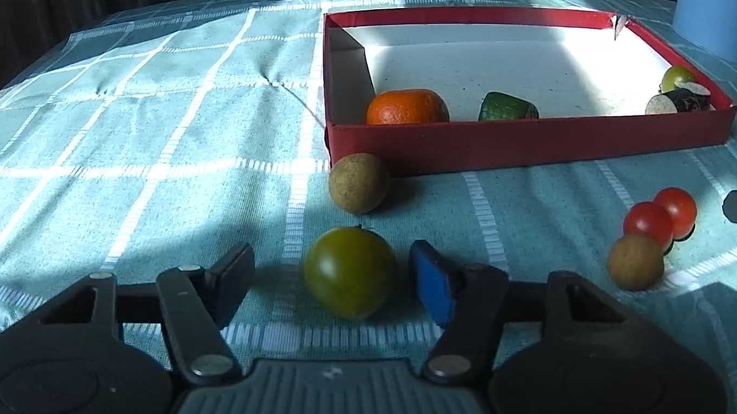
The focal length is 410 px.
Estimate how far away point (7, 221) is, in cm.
19.2
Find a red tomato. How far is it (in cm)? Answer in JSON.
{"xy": [673, 200], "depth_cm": 14.7}
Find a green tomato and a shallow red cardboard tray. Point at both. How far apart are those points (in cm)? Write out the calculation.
Green tomato: at (350, 268), depth ≈ 13.3 cm
Shallow red cardboard tray: at (462, 52), depth ≈ 32.9 cm
Gap in the image plane ≈ 16.3 cm
Depth gap = 32.9 − 13.3 = 19.6 cm
Total distance = √(gap in the image plane² + depth gap²) = √(16.3² + 19.6²) = 25.5 cm
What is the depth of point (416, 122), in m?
0.20
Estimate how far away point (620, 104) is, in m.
0.26
